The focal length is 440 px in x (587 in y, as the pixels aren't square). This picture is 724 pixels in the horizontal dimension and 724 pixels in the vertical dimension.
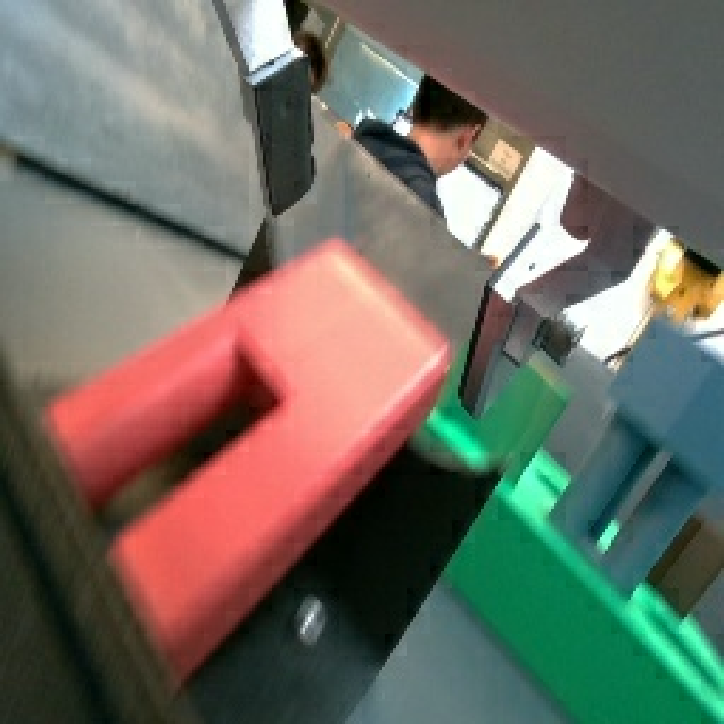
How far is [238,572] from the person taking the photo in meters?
0.10

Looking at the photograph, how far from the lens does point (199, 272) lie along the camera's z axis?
0.33 m

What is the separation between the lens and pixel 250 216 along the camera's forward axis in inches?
17.47

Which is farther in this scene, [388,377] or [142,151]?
[142,151]

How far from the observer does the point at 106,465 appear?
0.11m

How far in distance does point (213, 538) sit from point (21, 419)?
0.138 feet

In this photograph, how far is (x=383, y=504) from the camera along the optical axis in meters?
0.15

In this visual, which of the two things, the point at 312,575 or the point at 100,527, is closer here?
the point at 100,527

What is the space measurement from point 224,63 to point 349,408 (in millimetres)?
410

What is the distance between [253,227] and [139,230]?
14.5 centimetres

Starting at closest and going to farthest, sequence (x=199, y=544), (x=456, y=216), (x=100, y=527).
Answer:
(x=199, y=544) < (x=100, y=527) < (x=456, y=216)

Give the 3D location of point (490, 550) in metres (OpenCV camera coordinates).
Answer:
(0.072, 0.074, 0.231)

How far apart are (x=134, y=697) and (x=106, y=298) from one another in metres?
0.19

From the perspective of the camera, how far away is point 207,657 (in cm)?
11.3

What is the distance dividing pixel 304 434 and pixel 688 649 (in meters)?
0.28

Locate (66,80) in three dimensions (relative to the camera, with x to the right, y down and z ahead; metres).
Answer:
(-0.188, -0.138, 0.285)

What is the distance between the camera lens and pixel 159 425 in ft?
0.39

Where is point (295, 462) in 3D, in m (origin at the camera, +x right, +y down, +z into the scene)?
(-0.015, 0.019, 0.113)

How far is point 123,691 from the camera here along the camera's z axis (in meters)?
0.07

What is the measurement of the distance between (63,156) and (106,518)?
233 mm

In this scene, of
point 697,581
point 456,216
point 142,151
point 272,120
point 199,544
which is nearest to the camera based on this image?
point 199,544

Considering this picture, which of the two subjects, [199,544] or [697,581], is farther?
[697,581]

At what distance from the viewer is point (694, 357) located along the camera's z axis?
0.21m
